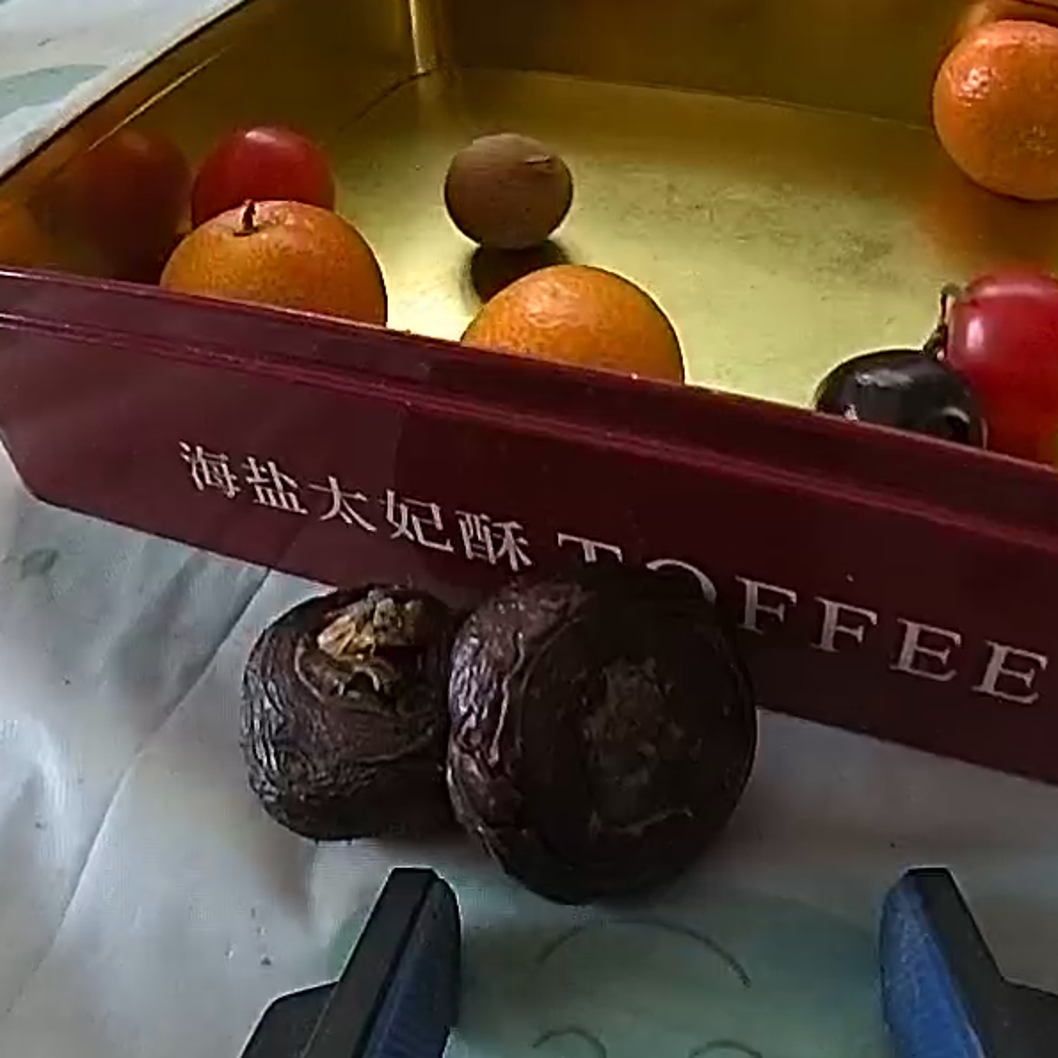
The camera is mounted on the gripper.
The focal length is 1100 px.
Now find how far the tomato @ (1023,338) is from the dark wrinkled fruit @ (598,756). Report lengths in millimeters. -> 100
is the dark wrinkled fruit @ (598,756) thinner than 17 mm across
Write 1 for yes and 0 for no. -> 0
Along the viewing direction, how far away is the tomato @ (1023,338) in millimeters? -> 164
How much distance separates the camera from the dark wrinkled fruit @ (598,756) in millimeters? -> 115
